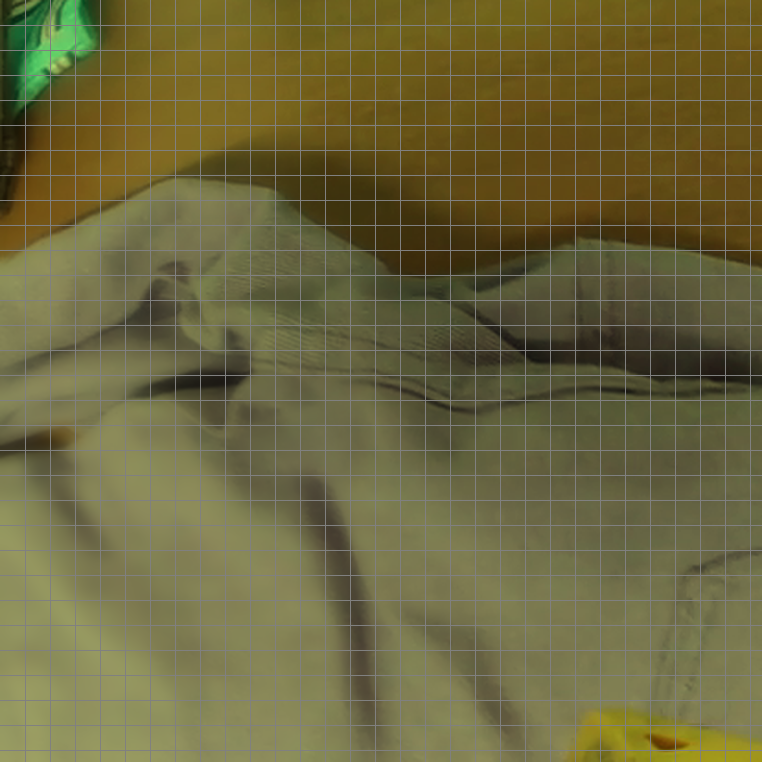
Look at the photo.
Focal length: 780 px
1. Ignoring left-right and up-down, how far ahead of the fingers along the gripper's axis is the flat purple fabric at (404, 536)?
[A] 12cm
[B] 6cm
A
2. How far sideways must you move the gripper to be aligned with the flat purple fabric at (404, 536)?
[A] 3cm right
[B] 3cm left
A
